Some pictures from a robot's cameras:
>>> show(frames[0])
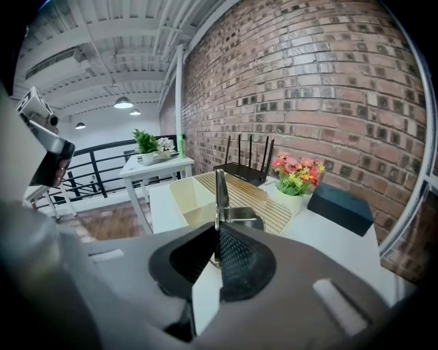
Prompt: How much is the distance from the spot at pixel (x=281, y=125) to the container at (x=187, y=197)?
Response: approx 53.9 centimeters

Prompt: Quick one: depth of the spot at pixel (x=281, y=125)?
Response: About 45.1 centimeters from the camera.

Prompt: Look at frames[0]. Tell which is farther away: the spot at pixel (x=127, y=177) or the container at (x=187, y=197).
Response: the spot at pixel (x=127, y=177)

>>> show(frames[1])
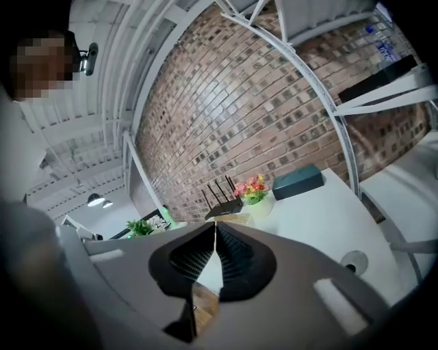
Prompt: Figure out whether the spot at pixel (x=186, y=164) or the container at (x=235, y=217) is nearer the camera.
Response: The container at (x=235, y=217) is in front.

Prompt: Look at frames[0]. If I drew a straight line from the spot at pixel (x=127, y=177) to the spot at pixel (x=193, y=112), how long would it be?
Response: approx 111.8 centimeters

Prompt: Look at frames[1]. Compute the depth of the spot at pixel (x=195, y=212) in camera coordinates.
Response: Close to 121.0 centimeters.

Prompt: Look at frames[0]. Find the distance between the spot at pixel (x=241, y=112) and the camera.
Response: Close to 63.7 centimeters.

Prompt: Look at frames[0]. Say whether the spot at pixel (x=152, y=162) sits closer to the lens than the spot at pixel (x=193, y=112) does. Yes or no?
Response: Yes

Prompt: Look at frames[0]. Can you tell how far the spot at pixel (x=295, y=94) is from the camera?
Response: Roughly 34.1 centimeters.

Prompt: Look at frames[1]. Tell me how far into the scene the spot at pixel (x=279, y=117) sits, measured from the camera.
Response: Roughly 46.5 centimeters.

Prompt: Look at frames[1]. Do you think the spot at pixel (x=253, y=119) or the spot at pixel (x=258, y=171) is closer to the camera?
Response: Going with the spot at pixel (x=253, y=119).

